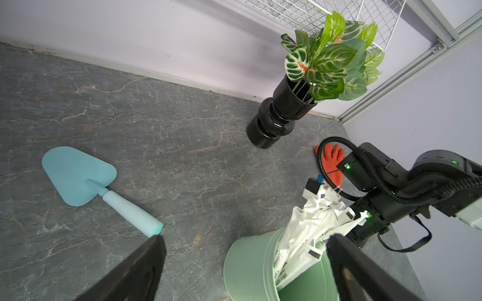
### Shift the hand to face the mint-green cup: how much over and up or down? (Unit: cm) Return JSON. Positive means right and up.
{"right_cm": 1.0, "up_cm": -15.2}

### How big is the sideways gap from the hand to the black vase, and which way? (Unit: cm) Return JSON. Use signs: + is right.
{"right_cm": 8.5}

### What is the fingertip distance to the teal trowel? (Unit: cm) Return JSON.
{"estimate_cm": 31.4}

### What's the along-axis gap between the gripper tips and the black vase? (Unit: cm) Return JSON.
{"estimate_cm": 30.1}

